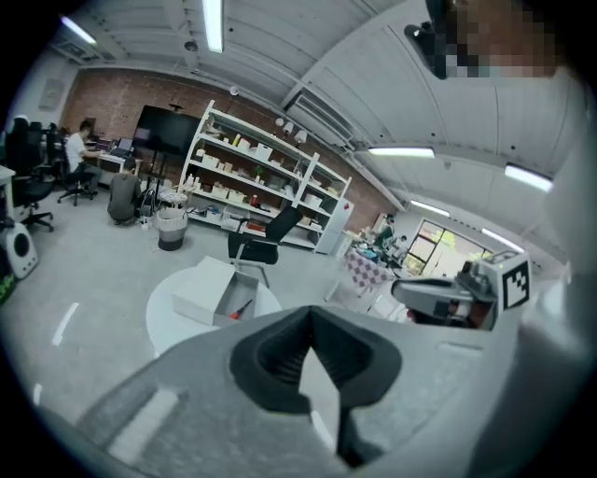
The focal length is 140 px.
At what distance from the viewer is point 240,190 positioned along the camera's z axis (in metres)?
2.535

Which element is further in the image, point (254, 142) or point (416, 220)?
point (416, 220)

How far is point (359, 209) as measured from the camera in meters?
4.220

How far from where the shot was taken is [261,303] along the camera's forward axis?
0.564m

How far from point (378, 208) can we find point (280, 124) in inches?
160.06

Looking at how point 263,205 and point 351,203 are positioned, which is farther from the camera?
point 351,203

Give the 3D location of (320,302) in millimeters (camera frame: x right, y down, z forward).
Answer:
(188, 855, 1720)

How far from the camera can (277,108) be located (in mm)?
2153

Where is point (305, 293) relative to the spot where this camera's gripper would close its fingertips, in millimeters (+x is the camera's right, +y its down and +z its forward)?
(-12, 692, 1666)

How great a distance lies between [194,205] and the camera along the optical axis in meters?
2.229

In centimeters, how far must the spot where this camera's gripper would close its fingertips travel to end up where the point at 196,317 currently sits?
42.3

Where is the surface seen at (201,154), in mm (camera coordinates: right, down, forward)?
(-1567, -1246, 1666)

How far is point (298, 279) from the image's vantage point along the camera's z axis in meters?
2.012

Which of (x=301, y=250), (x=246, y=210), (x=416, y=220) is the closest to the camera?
(x=246, y=210)

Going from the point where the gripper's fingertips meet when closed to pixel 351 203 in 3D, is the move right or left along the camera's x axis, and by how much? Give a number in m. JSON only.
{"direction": "right", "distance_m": 1.070}

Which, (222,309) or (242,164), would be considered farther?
(242,164)

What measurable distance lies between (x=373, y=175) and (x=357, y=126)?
1.607 meters

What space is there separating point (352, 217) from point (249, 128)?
3499 millimetres

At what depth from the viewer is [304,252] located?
3071mm

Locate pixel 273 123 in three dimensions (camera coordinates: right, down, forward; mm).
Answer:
(-642, -2269, 2343)

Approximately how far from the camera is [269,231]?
5.181ft

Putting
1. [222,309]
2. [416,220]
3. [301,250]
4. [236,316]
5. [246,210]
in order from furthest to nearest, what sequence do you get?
1. [416,220]
2. [301,250]
3. [246,210]
4. [222,309]
5. [236,316]

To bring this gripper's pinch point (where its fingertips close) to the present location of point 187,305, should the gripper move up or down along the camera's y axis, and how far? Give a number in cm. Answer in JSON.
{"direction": "down", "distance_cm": 14.1}

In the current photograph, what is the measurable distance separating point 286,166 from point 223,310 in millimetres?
2904

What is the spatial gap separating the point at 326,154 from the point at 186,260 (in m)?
3.343

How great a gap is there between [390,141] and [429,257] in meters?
3.803

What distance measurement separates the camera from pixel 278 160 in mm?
2630
